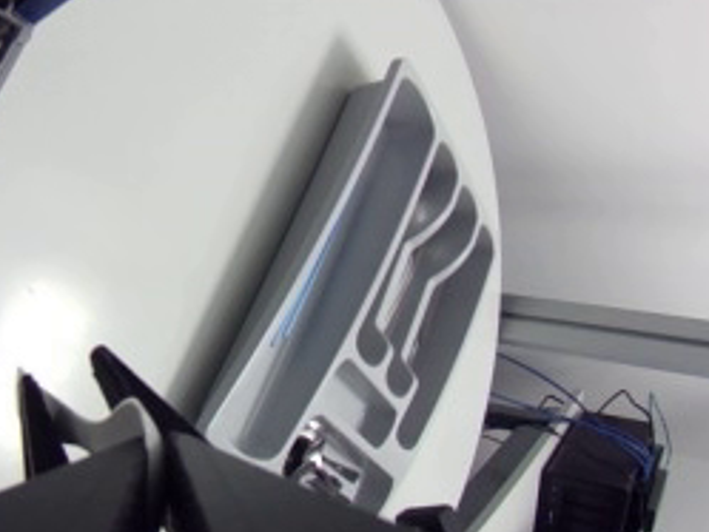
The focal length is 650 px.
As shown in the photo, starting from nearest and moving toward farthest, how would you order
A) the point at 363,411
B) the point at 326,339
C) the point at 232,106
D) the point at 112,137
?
the point at 112,137 < the point at 232,106 < the point at 326,339 < the point at 363,411

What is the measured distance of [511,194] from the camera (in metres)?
1.076

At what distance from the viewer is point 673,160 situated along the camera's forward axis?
2.791ft

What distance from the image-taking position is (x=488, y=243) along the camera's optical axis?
730mm

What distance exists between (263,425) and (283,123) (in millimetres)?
237

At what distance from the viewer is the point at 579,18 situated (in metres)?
0.707

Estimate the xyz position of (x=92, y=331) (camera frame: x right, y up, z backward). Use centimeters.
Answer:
(-15.7, -4.0, -36.4)

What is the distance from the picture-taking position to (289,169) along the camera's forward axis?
1.670 feet

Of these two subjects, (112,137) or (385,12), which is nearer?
(112,137)

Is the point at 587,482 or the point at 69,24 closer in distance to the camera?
the point at 69,24

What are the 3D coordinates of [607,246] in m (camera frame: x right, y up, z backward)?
(0.457, 0.036, -1.090)

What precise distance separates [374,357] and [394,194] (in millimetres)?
143

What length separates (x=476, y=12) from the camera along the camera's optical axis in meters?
0.758

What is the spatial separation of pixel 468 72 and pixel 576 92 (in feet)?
0.514

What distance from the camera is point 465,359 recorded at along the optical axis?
2.727 feet

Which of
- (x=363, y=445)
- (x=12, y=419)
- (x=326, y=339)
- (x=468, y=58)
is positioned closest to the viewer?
(x=12, y=419)

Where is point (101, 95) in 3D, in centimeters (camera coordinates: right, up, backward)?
(-14.9, 10.6, -35.9)

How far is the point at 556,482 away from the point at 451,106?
82.9 centimetres

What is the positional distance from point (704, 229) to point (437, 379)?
58.7cm

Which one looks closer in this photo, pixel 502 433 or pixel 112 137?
pixel 112 137

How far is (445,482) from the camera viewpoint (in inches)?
32.68

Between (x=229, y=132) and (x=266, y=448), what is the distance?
238mm

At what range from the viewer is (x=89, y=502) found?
0.062m
